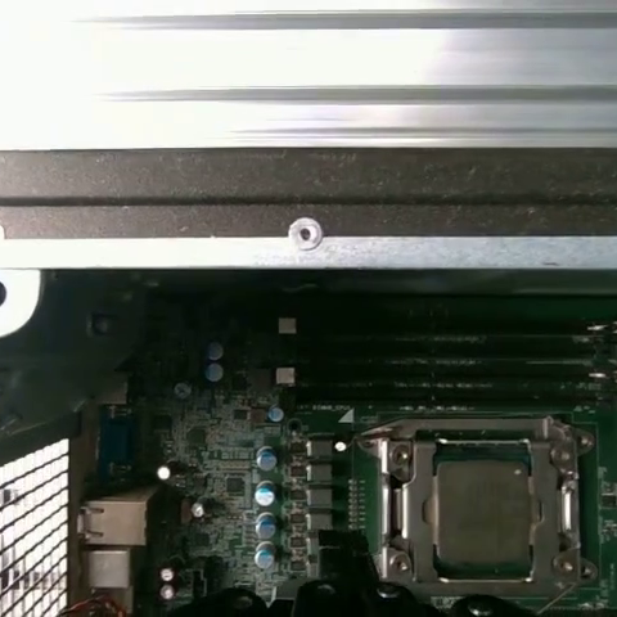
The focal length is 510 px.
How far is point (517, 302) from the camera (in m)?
0.222
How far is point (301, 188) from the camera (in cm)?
7.7
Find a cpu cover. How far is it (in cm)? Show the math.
Position in the image: (481, 433)
Edge pixels: (354, 507), (579, 507)
Span in the image = 579 − 354 = 225 px
Real span ≈ 9.5 cm
Depth = focal length × real span / span in the image = 510 × 9.5 / 225 = 21.5 cm
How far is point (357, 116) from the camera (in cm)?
25.5
